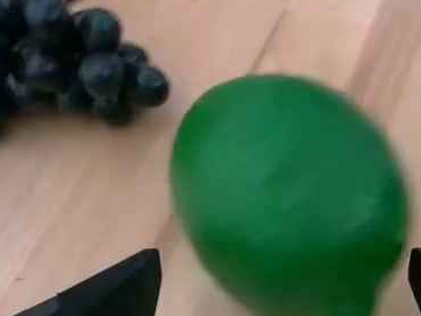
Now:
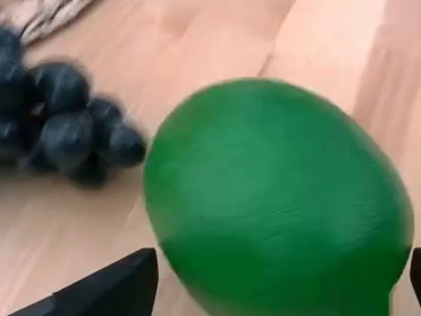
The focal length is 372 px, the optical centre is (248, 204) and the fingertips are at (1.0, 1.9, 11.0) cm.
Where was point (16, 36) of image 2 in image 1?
out of view
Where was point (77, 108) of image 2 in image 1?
[110, 49]
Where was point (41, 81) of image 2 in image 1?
[80, 25]
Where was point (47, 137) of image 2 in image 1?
[84, 73]
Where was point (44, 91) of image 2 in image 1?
[82, 32]
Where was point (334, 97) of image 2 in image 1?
[341, 49]
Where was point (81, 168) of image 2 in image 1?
[112, 106]
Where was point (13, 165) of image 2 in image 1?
[53, 101]
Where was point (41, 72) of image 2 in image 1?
[80, 18]
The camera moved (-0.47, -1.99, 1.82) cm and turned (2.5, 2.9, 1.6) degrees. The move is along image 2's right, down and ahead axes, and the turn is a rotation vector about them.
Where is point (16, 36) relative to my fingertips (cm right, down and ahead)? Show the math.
Same point in image 1: out of view, so can't triangulate
Depth ≈ 15.3 cm
Right of the camera ≈ -9.7 cm
Down from the camera ≈ -7.0 cm
From the fingertips = (right, down, depth) - fingertips = (-9.7, -7.0, 15.3) - (1.0, 1.9, 11.0) = (-10.7, -8.9, 4.3) cm
Would the fingertips close on that exact spot? no
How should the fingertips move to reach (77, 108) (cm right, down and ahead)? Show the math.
Same point in image 1: (110, 49)
Lens distortion: small
Without the rotation = (110, 49) rotated by (-2.5, -2.9, -1.6) degrees = (87, 69)
Disparity in y = 69 - 108 = -39 px
Pixels from centre = 69 - 204 = -135 px
Depth = (focal length * move down - pixels from centre * move ahead) / disparity = (372 * (-1.99) - (-135) * 1.82) / (-39) = (-740.28 - (-245.7)) / (-39) = -494.58 / (-39) = 12.7 cm
Right of the camera = (x - centre x) * depth / focal length = (77 - 248) * 12.7 / 372 = -5.8 cm
Down from the camera = (y - centre y) * depth / focal length = (108 - 204) * 12.7 / 372 = -3.3 cm
From the fingertips = (right, down, depth) - fingertips = (-5.8, -3.3, 12.7) - (1.0, 1.9, 11.0) = (-6.8, -5.2, 1.7) cm
Would the fingertips close on that exact spot? no
